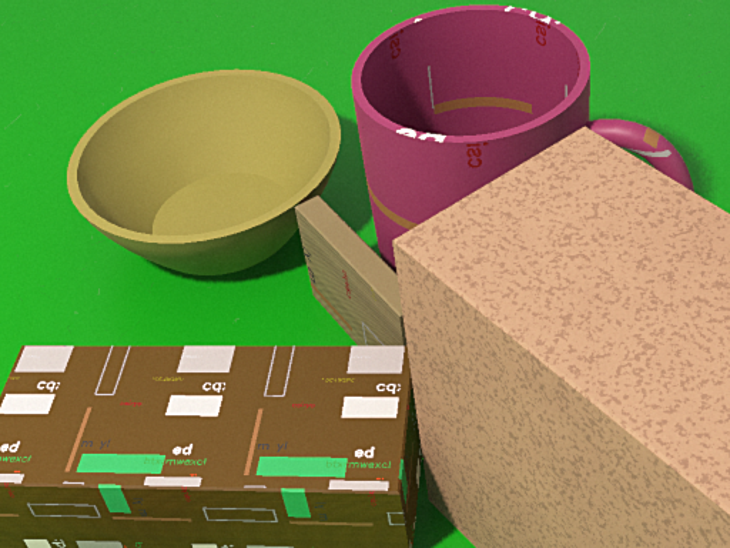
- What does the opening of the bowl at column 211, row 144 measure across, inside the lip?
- Around 114mm
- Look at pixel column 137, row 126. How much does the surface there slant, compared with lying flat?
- Around 64°
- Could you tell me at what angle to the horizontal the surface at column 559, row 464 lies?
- Around 90°
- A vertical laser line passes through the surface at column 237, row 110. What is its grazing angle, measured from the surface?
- Around 29°
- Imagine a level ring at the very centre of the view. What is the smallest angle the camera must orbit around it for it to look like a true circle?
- Around 47°
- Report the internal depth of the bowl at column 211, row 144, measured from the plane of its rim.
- Around 41mm
